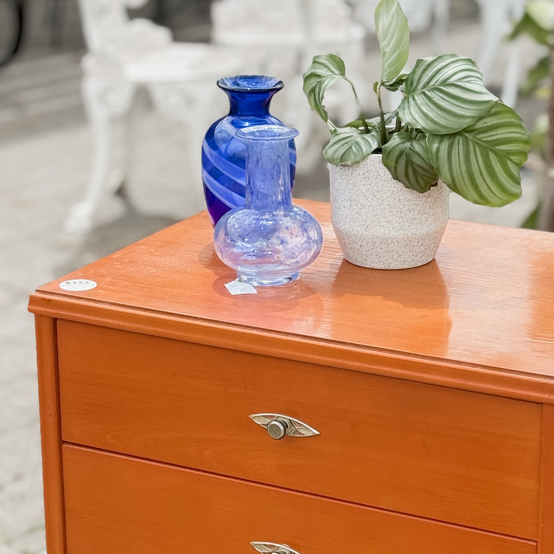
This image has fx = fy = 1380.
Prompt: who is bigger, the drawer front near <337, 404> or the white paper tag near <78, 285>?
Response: drawer front

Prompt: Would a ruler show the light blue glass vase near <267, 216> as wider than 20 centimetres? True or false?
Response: false

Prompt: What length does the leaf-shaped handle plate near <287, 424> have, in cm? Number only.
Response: 8

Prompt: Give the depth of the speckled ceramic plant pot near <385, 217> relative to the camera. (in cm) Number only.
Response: 159

